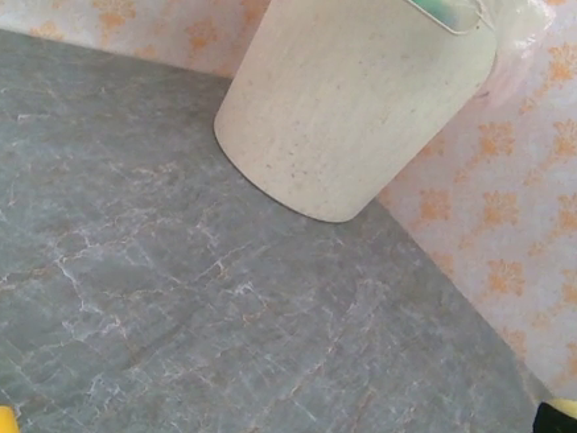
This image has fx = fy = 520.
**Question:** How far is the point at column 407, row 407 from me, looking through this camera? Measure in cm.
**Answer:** 44.7 centimeters.

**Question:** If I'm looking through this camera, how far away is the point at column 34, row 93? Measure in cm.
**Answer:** 48.3 centimeters.

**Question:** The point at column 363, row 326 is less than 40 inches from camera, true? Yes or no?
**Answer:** Yes.

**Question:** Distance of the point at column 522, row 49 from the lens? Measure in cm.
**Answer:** 50.0 centimeters.

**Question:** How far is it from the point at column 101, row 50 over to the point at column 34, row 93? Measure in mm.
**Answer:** 164 millimeters.

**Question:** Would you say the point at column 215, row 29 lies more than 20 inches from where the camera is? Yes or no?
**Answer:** Yes.

